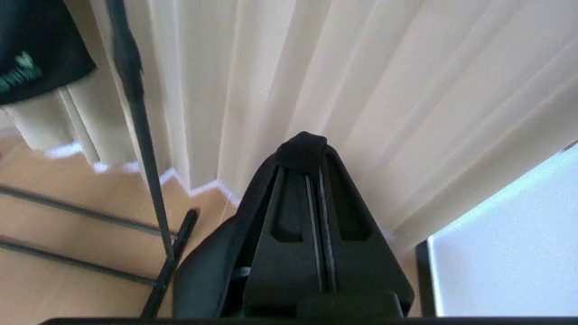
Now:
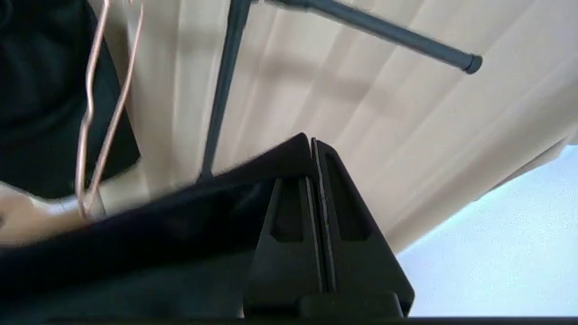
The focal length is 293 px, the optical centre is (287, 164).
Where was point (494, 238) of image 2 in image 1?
out of view
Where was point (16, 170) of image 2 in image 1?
out of view
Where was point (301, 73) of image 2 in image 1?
out of view
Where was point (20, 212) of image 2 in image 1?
[17, 147]
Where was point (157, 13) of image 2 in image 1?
out of view
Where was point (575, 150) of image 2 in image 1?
out of view
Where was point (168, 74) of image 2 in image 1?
out of view
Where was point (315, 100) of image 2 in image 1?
out of view
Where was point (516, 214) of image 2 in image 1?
out of view
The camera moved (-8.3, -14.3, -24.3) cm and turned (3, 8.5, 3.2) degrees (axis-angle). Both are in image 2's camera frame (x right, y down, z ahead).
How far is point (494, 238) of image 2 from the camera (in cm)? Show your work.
In image 1: out of view, so can't triangulate
Depth: about 98.1 cm
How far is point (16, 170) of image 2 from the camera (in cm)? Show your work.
In image 1: out of view, so can't triangulate
Depth: about 55.5 cm
